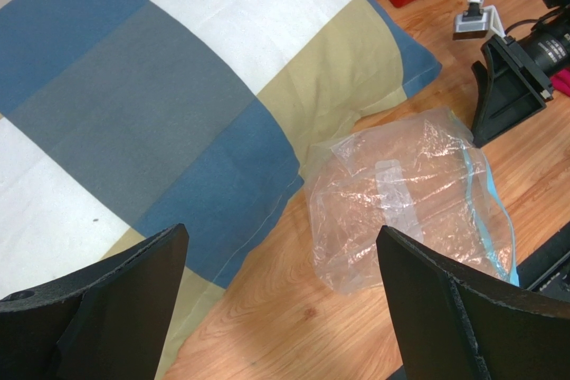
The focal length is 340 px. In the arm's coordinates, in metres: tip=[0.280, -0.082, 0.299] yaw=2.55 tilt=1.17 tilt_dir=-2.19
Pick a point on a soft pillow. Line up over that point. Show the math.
Soft pillow: pixel (139, 110)
Where the gripper would land: (267, 275)
Gap right in the picture: about -0.116 m
Gap up in the picture: about 0.127 m
Picture right, in the arm's axes = (cos(yaw), sin(yaw)) = (cos(2.55), sin(2.55)) = (-0.830, 0.558)
Picture up, in the arm's axes = (-sin(yaw), cos(yaw)) = (-0.558, -0.830)
Move = gap right * picture right + gap up * picture up = -0.116 * (-0.830, 0.558) + 0.127 * (-0.558, -0.830) = (0.025, -0.170) m
New position = tip + move = (0.280, -0.082) + (0.025, -0.170) = (0.305, -0.252) m
Length of the move = sqrt(0.025^2 + (-0.170)^2) = 0.172 m
Lined up already (within 0.02 m)? 0.172 >= 0.02, so no
